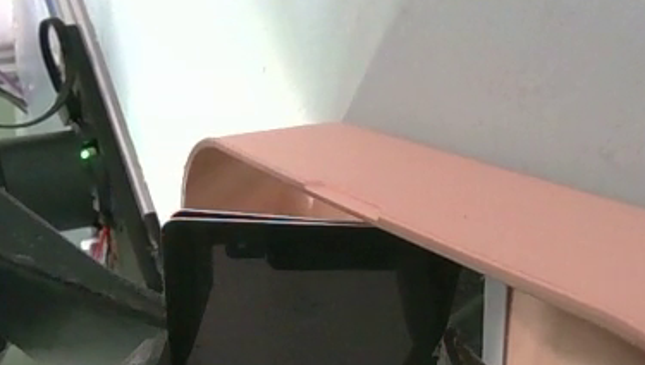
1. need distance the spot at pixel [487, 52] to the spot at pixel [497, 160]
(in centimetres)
2.2 cm.
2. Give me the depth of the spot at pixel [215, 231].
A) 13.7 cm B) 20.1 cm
A) 13.7 cm
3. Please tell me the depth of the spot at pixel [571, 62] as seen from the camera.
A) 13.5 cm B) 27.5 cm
A) 13.5 cm
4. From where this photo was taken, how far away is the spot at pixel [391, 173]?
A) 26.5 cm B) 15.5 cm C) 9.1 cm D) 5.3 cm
B) 15.5 cm
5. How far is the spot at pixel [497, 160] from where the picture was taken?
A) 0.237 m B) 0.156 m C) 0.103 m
B) 0.156 m
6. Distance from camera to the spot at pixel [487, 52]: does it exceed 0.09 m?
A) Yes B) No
A) Yes
